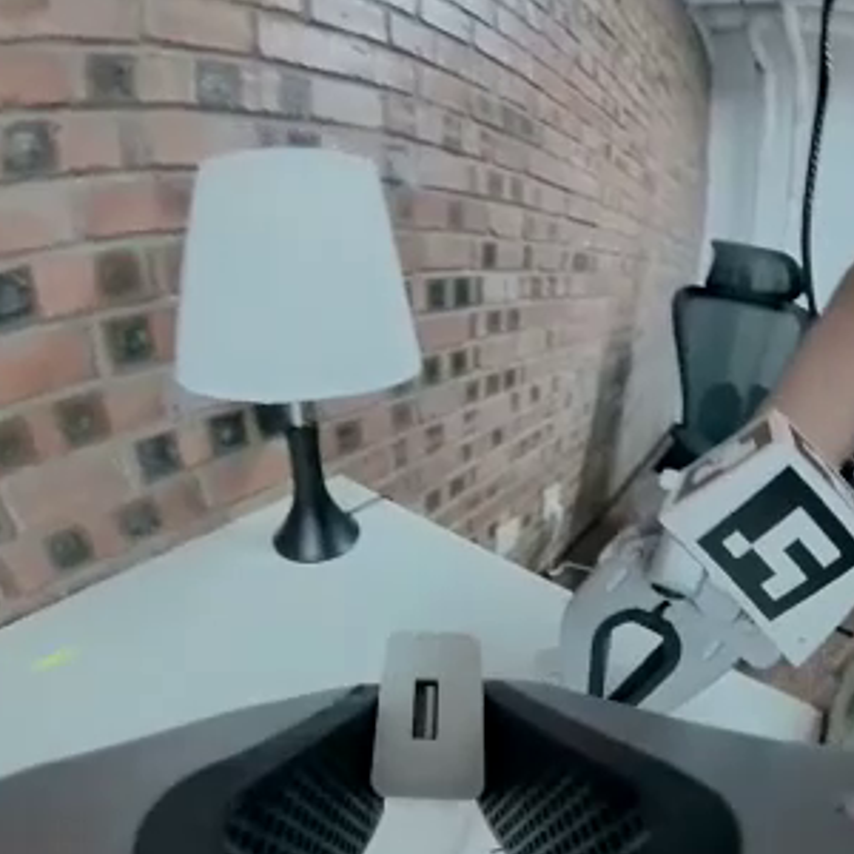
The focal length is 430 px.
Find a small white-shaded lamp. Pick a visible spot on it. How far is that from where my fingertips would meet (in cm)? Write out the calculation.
Where the fingertips would meet: pixel (445, 681), depth ~ 11.0 cm
Small white-shaded lamp: pixel (294, 314), depth ~ 27.1 cm
Ahead = object depth - fingertip depth = 27.1 - 11.0 = 16.1 cm
Right of the fingertips ~ -8.9 cm
Down from the fingertips ~ -16.8 cm
Straight-line distance = sqrt(ahead**2 + right**2 + down**2) = sqrt(16.1**2 + (-8.9)**2 + (-16.8)**2) = 24.9 cm
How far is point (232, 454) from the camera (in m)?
0.458
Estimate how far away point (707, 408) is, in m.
1.087
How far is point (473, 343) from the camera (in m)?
0.715
